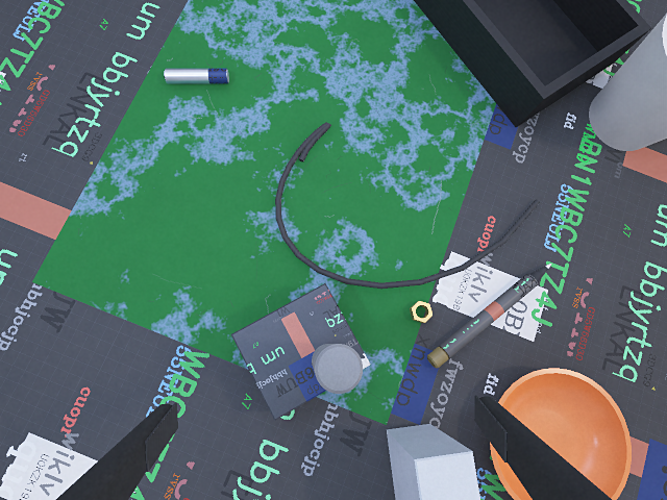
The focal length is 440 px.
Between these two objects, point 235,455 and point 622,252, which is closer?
point 235,455

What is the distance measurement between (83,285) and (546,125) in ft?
1.149

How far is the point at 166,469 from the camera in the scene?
0.271 meters

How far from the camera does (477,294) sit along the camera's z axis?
306 mm

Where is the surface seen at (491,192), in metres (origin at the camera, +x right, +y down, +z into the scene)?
(0.115, -0.042, 0.323)

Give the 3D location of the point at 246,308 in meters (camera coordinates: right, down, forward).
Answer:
(-0.058, 0.039, 0.294)

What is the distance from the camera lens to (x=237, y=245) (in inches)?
11.91

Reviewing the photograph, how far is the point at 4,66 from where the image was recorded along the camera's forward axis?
0.319 metres

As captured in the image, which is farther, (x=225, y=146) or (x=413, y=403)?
(x=225, y=146)

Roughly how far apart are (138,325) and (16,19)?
248mm

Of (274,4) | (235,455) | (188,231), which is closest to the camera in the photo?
(235,455)

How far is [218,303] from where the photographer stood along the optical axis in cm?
29.4

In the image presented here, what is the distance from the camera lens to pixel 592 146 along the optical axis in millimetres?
336

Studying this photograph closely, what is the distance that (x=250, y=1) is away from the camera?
343 millimetres

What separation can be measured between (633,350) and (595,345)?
0.087ft

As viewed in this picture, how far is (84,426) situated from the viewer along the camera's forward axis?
0.898 feet

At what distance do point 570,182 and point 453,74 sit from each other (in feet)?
0.393
